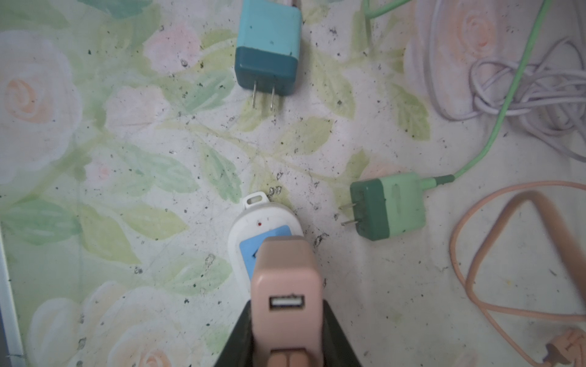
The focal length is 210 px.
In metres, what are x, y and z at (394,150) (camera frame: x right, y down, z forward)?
(0.090, -0.035, 0.173)

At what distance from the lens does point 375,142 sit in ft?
0.558

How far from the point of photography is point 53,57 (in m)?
0.139

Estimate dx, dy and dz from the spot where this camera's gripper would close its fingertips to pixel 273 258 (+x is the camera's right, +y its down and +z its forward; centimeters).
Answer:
(-0.4, -2.8, -1.6)

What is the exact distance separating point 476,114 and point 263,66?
185mm

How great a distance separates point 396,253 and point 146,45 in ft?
0.803

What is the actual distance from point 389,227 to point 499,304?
0.152 m

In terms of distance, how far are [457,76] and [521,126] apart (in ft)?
0.251

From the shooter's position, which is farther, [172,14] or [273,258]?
[172,14]

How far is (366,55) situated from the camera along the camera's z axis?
0.167 metres

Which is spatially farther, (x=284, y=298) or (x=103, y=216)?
(x=103, y=216)

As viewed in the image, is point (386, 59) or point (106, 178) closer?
point (106, 178)

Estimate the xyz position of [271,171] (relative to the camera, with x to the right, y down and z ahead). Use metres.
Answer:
(-0.012, -0.016, 0.160)

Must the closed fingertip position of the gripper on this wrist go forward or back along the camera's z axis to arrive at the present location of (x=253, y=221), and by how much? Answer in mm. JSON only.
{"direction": "forward", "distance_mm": 40}

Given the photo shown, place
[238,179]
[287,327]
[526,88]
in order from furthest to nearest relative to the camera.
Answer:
[526,88] → [238,179] → [287,327]

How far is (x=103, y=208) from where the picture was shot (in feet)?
0.479

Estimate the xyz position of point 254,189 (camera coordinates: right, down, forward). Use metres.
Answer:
(-0.026, -0.003, 0.159)

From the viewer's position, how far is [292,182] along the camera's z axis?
0.163 m

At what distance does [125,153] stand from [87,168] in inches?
1.05

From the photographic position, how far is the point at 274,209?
13.5cm

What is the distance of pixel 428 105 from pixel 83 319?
1.018 feet

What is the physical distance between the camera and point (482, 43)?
0.180 metres

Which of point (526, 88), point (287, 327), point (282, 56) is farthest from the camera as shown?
point (526, 88)

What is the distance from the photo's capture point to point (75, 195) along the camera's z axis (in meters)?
0.144

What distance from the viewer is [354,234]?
170 millimetres

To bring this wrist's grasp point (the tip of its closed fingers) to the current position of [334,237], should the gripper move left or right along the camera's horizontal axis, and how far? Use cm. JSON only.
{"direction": "right", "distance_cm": 4.0}

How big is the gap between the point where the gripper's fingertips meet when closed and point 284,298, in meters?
0.028
